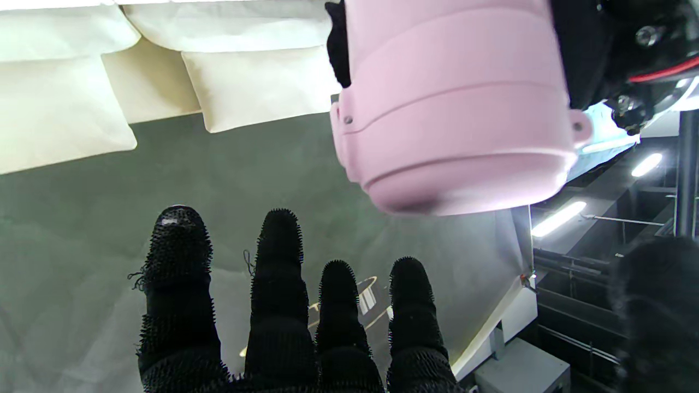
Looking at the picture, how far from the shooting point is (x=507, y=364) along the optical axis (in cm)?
218.8

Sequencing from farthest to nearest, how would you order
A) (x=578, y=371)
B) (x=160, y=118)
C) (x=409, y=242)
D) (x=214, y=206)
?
(x=578, y=371)
(x=409, y=242)
(x=214, y=206)
(x=160, y=118)

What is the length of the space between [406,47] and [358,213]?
0.720 meters

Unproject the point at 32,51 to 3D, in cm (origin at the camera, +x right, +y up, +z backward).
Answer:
(-43.5, 20.9, -40.8)

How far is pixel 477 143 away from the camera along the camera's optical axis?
0.075 metres

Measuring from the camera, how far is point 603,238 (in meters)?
3.222

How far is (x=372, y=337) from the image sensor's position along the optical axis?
2.556 ft

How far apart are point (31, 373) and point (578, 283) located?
3620 millimetres

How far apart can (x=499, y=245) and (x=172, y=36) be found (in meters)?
1.262

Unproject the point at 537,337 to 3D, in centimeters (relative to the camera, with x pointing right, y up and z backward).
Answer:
(164.6, -115.1, -248.9)

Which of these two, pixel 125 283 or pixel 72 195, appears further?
pixel 125 283

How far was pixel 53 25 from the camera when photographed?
41.6 centimetres

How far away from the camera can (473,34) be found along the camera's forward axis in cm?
7.7

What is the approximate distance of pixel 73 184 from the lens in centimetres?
44.7

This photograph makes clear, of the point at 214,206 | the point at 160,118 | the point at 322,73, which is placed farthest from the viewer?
the point at 322,73

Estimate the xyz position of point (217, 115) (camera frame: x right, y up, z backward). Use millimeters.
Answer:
(-245, 166, -585)

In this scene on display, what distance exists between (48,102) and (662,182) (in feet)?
16.544

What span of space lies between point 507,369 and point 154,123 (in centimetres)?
261.8

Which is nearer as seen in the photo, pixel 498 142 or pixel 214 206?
pixel 498 142

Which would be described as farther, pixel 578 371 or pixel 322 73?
pixel 578 371

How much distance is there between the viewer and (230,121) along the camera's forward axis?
0.602m

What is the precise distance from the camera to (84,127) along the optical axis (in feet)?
1.494

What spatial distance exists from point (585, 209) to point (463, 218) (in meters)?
3.229
